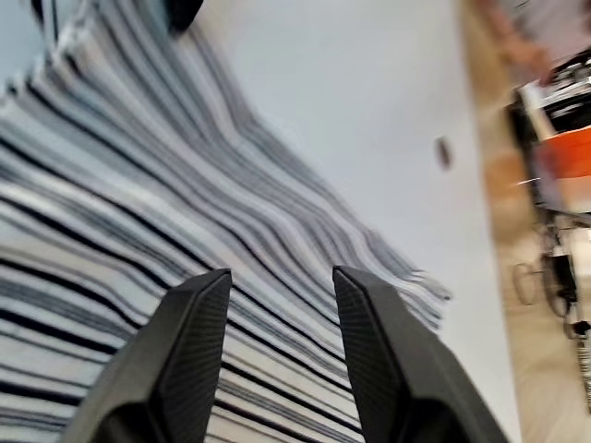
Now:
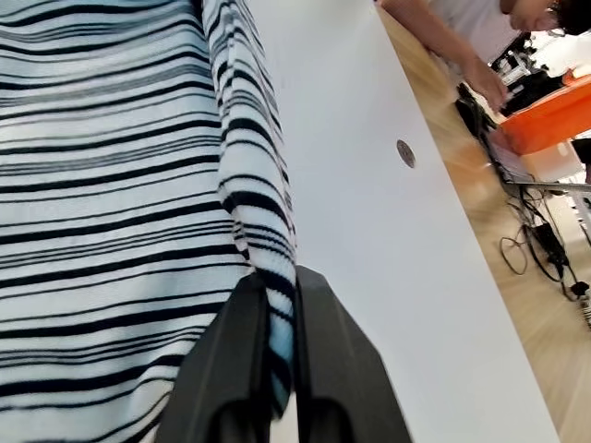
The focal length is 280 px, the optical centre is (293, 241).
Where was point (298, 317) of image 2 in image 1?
on the gripper
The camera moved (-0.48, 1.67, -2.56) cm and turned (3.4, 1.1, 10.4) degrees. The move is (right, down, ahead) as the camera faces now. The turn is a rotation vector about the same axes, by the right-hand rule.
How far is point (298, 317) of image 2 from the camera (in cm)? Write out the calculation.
Same point in image 1: it moves with the camera, so can't triangulate
Estimated depth ≈ 6.6 cm
